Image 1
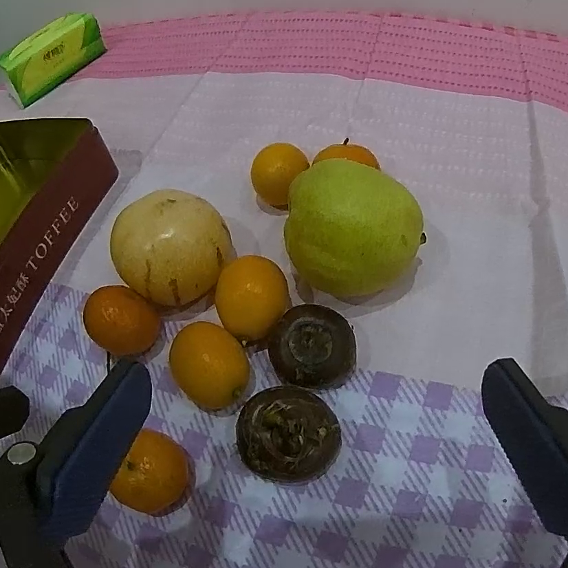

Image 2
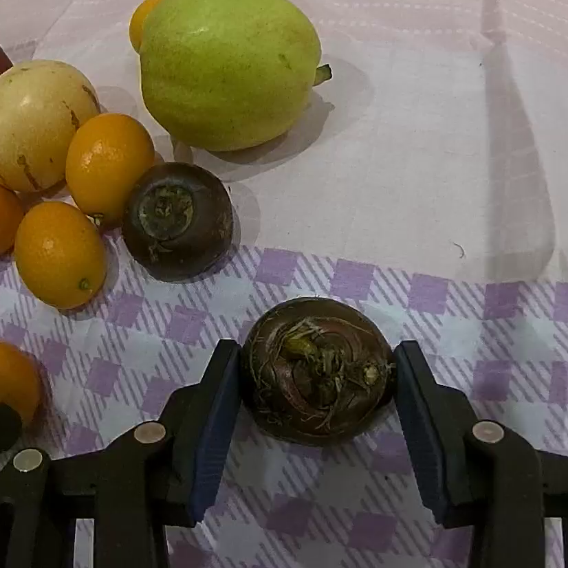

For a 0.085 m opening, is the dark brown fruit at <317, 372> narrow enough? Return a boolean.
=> True
